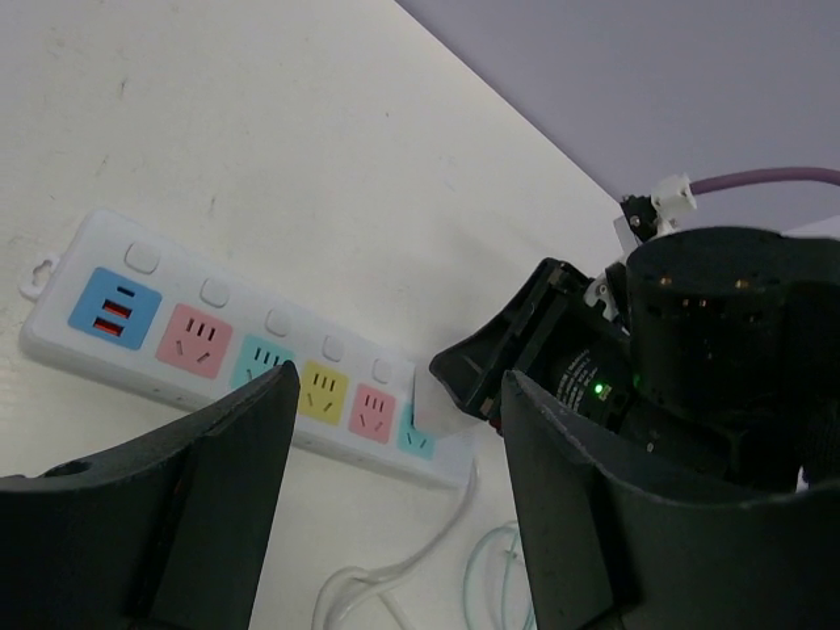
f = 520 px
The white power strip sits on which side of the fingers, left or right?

I'd say left.

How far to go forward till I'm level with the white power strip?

9 centimeters ahead.

